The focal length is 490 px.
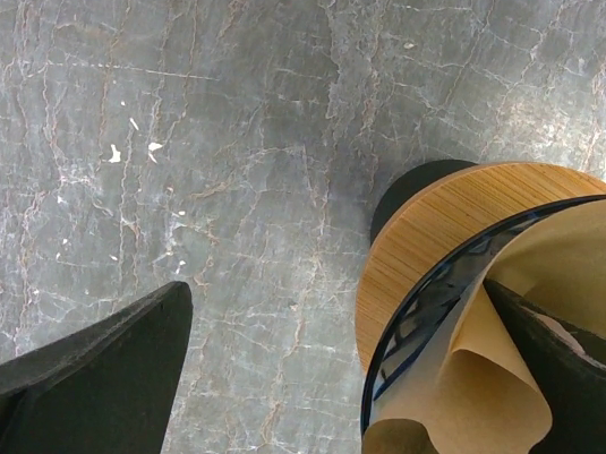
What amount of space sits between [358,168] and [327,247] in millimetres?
51

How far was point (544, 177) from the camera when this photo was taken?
0.159 metres

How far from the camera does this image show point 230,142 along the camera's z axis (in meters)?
0.292

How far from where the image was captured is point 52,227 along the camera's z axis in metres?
0.314

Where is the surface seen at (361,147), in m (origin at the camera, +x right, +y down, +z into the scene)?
(0.035, -0.046, 0.283)

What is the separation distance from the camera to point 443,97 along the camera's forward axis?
0.895 feet

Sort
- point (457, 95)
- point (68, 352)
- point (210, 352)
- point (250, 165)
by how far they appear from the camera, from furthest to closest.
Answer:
point (210, 352), point (250, 165), point (457, 95), point (68, 352)

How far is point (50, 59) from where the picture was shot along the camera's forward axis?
29.4 centimetres

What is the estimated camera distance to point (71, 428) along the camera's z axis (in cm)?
8.4

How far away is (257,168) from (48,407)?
22.4cm

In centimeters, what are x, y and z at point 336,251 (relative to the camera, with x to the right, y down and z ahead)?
(2.1, 1.5, 29.7)

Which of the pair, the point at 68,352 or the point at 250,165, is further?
the point at 250,165

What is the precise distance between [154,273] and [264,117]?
11.9 centimetres

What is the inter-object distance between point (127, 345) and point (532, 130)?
249 mm

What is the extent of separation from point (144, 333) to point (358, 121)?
19.9 centimetres

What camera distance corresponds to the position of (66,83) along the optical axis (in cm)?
29.6

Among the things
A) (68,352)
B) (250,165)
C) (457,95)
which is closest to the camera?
(68,352)

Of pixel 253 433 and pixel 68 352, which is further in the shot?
pixel 253 433

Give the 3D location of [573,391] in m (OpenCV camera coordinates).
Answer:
(0.048, 0.029, 0.083)

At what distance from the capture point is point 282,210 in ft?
0.971

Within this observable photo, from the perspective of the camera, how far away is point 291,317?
30.9 cm

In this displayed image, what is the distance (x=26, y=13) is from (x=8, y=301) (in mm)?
178

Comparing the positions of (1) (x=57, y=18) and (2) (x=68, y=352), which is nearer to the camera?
(2) (x=68, y=352)
